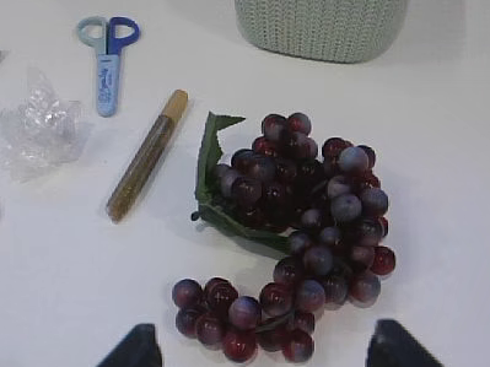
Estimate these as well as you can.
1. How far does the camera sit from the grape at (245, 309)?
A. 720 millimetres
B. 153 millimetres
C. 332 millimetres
C
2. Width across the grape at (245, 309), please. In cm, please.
1.7 centimetres
